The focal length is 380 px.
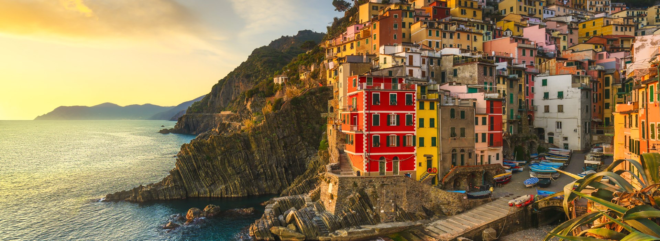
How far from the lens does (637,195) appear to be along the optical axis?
15109 millimetres

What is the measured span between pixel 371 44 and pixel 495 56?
22.5 meters

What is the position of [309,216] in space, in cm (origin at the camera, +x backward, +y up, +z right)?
(-4034, -1013, -220)

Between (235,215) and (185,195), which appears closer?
(235,215)

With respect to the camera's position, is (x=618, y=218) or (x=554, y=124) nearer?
(x=618, y=218)

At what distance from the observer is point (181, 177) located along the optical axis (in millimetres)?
60469

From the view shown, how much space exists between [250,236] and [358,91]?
64.3 ft

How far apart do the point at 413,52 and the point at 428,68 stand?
3.47 meters

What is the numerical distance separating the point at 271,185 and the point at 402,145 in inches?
1102

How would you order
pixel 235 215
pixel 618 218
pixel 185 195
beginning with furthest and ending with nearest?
pixel 185 195 > pixel 235 215 > pixel 618 218

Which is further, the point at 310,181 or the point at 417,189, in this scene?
the point at 310,181

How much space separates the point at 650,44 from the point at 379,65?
32202 mm

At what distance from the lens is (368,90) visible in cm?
4141

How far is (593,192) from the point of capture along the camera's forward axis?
1773cm

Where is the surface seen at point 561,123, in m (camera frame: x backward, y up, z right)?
(-60.62, -0.46, 36.87)

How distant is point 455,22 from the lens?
244 feet

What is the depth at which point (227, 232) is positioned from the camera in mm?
43188

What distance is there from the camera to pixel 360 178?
40281 millimetres

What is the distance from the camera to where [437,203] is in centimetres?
4044

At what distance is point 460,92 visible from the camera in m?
49.0

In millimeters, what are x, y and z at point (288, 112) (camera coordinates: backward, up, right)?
(-70000, 1420, -7606)

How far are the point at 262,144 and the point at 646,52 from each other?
2058 inches

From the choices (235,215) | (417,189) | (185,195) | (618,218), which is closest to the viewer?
(618,218)
